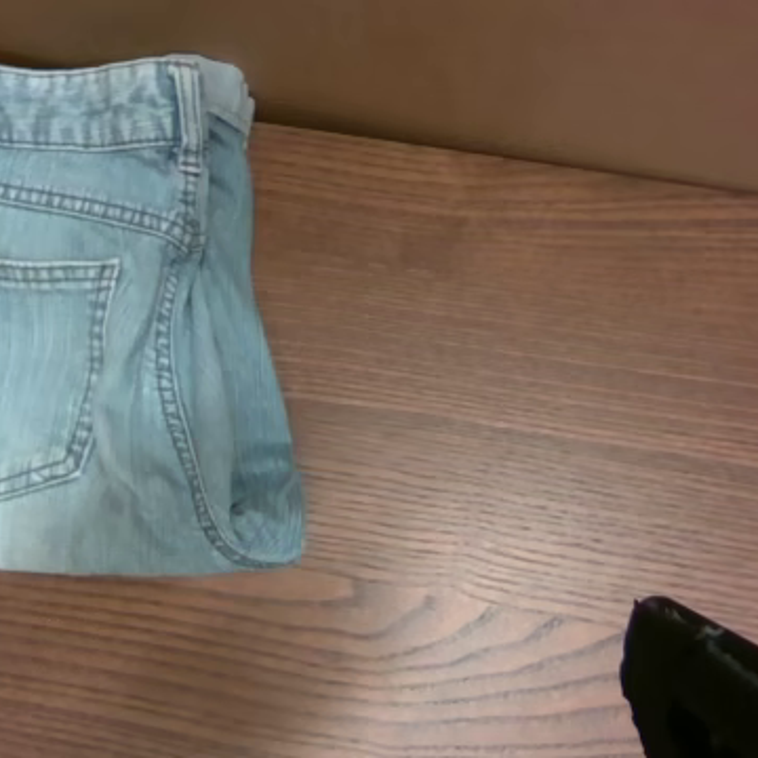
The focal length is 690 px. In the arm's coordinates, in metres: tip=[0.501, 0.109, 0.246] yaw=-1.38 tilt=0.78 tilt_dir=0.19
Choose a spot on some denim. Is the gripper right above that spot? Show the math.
Denim: at (22, 422)
Spot straight below the gripper: (300, 613)
Gap right in the picture ≈ -0.137 m
Gap up in the picture ≈ 0.087 m
Picture right, in the arm's axes = (cos(yaw), sin(yaw)) = (cos(-1.38), sin(-1.38)) = (0.190, -0.982)
Picture up, in the arm's axes = (-sin(yaw), cos(yaw)) = (0.982, 0.190)
Move = gap right × picture right + gap up × picture up = -0.137 × (0.190, -0.982) + 0.087 × (0.982, 0.190) = (0.059, 0.151) m
Goal = tip + move = (0.501, 0.109) + (0.059, 0.151) = (0.560, 0.260) m
Length of the move = √(0.059² + 0.151²) = 0.162 m
Lined up (within 0.02 m)? 0.162 ≥ 0.02, so no
